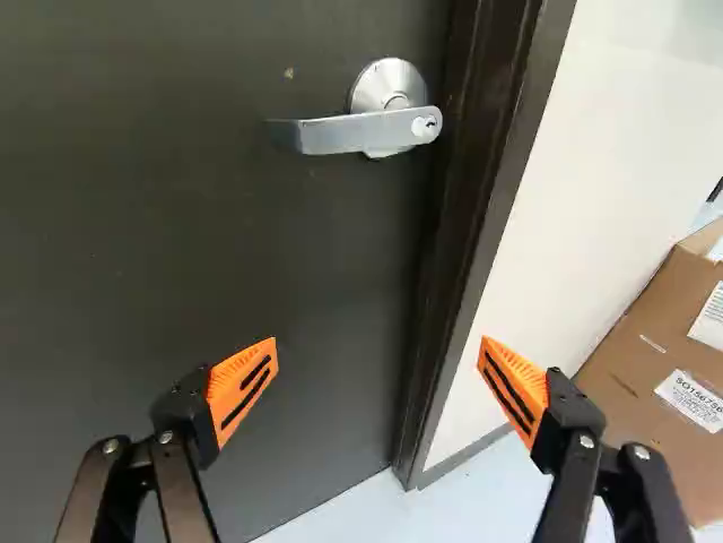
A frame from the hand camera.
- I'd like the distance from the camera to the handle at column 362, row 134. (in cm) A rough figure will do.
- 20 cm
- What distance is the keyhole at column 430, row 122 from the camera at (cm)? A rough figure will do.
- 22 cm
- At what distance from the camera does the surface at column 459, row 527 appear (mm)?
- 753 mm
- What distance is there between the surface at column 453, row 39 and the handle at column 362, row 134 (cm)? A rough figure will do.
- 15 cm
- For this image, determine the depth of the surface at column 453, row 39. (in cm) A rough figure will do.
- 24 cm
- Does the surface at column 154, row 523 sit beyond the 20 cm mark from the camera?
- yes
